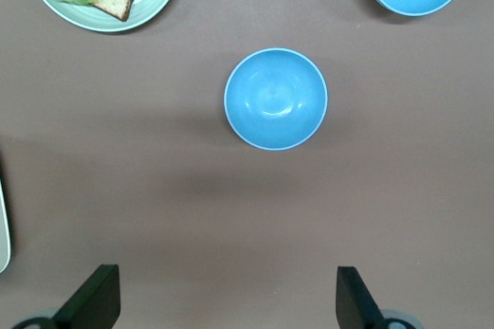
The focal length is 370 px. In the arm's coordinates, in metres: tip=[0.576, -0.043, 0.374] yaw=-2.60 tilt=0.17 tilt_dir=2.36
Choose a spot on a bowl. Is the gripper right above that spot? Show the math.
Bowl: at (276, 93)
Going straight down, the gripper lands at: (234, 117)
Offset right in the picture ≈ 0.059 m
Offset up in the picture ≈ 0.026 m
Picture right, in the arm's axes = (cos(yaw), sin(yaw)) = (cos(-2.60), sin(-2.60)) = (-0.857, -0.516)
Picture up, in the arm's axes = (-sin(yaw), cos(yaw)) = (0.516, -0.857)
Move = offset right × picture right + offset up × picture up = 0.059 × (-0.857, -0.516) + 0.026 × (0.516, -0.857) = (-0.037, -0.053) m
Target = tip + move = (0.576, -0.043) + (-0.037, -0.053) = (0.539, -0.096) m
Distance to move = √((-0.037)² + (-0.053)²) = 0.065 m
Lined up (within 0.02 m)? 0.065 ≥ 0.02, so no
